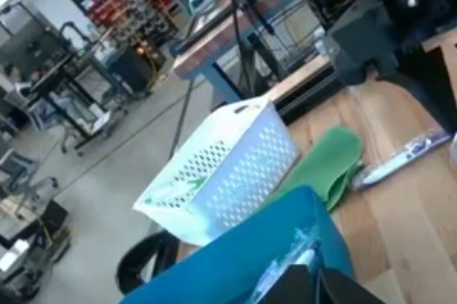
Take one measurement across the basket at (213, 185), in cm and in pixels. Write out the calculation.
Actual size: about 20.0 cm
Edges: (173, 232), (275, 111)
Size in pixels = sqrt((275 - 173)^2 + (232 - 111)^2) = 158 px
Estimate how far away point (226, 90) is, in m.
1.81
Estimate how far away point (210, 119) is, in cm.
72.6
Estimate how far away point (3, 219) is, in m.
4.87
